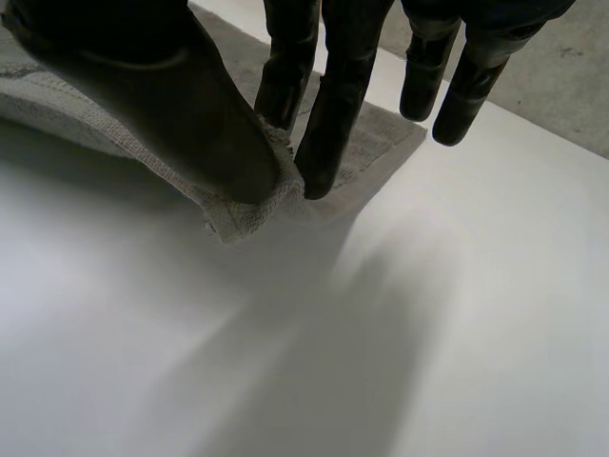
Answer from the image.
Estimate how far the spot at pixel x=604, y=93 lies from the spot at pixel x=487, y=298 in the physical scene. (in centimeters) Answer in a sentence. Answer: The spot at pixel x=487, y=298 and the spot at pixel x=604, y=93 sit about 46.9 centimeters from each other.
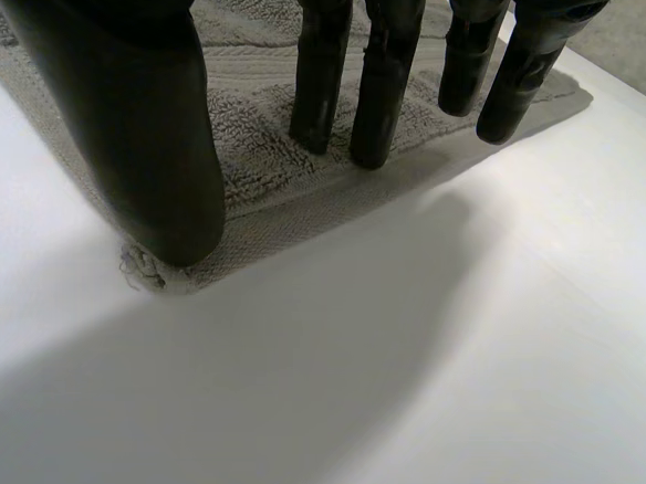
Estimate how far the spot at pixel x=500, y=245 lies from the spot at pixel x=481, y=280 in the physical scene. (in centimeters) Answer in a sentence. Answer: The spot at pixel x=481, y=280 and the spot at pixel x=500, y=245 sit about 3.4 centimeters from each other.
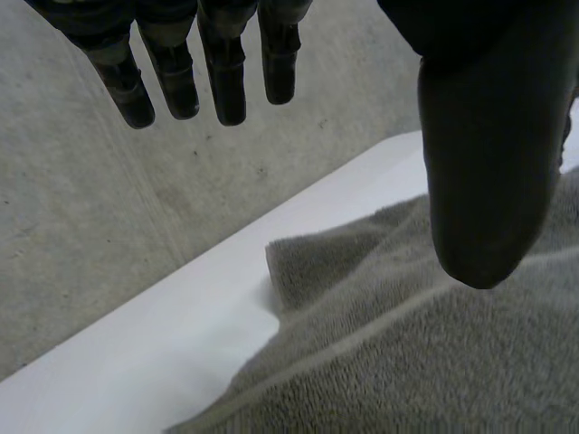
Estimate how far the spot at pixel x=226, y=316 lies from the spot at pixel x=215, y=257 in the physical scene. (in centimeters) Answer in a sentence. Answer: The spot at pixel x=215, y=257 and the spot at pixel x=226, y=316 sit about 17.6 centimeters from each other.
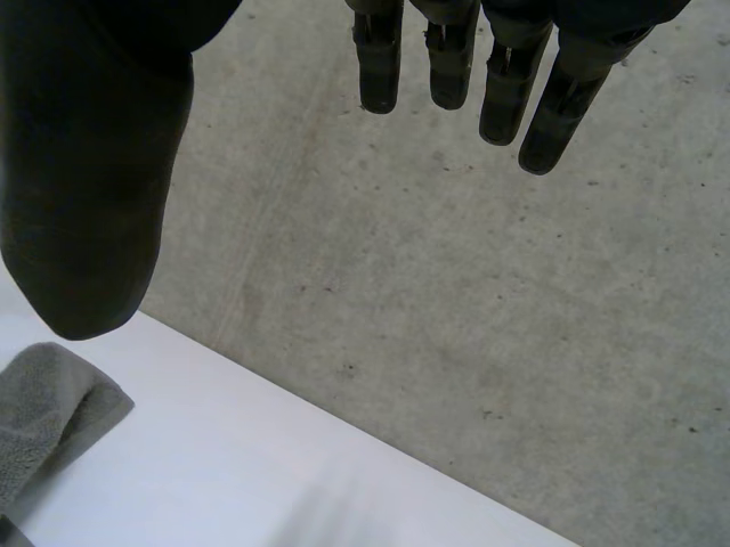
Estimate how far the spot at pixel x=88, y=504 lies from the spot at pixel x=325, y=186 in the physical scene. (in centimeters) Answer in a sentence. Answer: The spot at pixel x=325, y=186 and the spot at pixel x=88, y=504 sit about 45.9 centimeters from each other.
